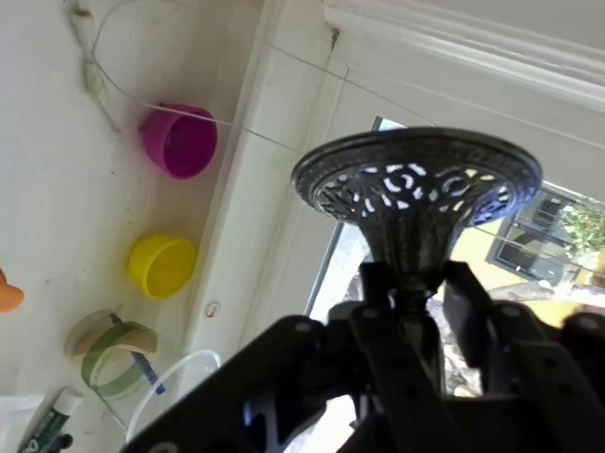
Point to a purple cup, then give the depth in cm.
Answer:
(179, 140), 40.0 cm

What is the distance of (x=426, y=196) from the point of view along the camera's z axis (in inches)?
5.89

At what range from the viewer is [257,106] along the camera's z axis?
0.39 meters

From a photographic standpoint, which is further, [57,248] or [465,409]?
[57,248]

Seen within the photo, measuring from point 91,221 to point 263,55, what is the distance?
0.19 metres

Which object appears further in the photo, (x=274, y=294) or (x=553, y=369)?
(x=274, y=294)

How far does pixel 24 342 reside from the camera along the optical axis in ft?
1.24

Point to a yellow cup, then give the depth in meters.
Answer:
[162,267], 0.435 meters

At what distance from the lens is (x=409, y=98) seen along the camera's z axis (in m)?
0.40

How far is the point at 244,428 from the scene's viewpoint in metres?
0.09

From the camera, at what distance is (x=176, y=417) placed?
89 mm

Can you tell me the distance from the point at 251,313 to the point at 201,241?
122mm

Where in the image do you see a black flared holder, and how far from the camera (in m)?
[422, 182], 0.147 m

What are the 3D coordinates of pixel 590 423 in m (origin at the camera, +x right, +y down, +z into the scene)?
(0.048, 0.033, 0.074)

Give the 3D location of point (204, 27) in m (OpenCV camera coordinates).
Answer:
(-0.081, -0.167, 0.395)

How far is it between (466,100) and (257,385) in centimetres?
34.5

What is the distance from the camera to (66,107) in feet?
1.07

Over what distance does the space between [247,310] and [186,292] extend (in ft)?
0.27

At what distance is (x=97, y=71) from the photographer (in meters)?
0.33

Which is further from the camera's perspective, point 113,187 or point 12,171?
point 113,187
